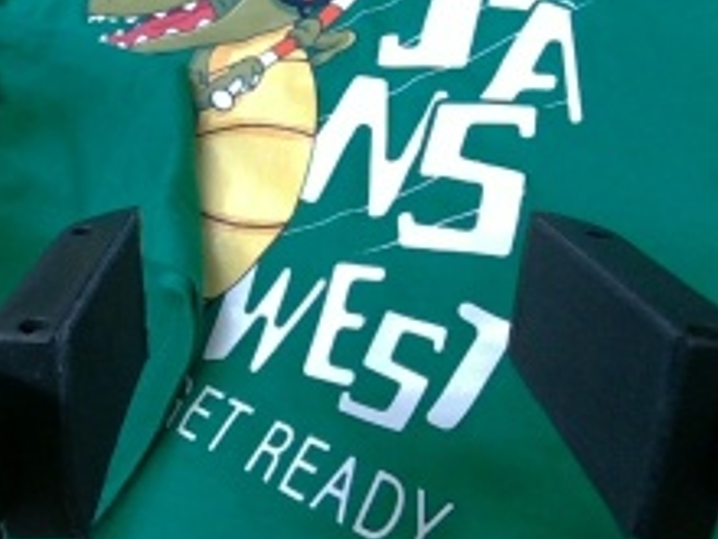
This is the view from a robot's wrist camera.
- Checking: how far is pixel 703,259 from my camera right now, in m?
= 0.163
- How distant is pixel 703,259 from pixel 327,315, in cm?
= 8.3
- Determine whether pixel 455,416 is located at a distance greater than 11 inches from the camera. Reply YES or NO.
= NO.
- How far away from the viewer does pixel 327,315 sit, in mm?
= 175
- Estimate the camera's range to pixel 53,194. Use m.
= 0.214
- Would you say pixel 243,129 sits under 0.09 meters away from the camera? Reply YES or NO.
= NO.
